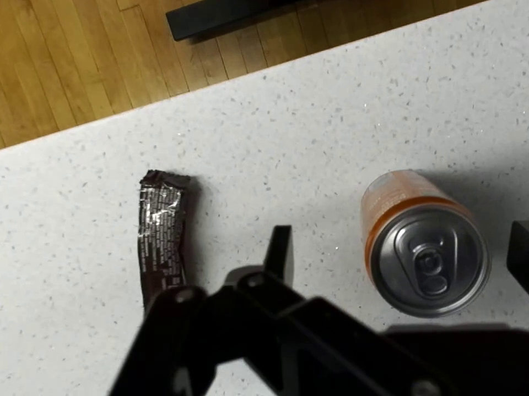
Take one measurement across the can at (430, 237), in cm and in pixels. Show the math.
Real size ≈ 5.0 cm
Edges: (367, 269), (472, 216)
Apparent size = √((472 − 367)² + (269 − 216)²) = 118 px
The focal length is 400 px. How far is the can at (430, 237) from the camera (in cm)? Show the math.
Depth = focal length × real size ÷ apparent size = 400 × 5.0 ÷ 118 = 16.9 cm
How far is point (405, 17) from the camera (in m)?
1.055
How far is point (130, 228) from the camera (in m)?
0.293
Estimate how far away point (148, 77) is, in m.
1.128
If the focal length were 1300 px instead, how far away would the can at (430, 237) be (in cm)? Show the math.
Depth = focal length × real size ÷ apparent size = 1300 × 5.0 ÷ 118 = 55.1 cm
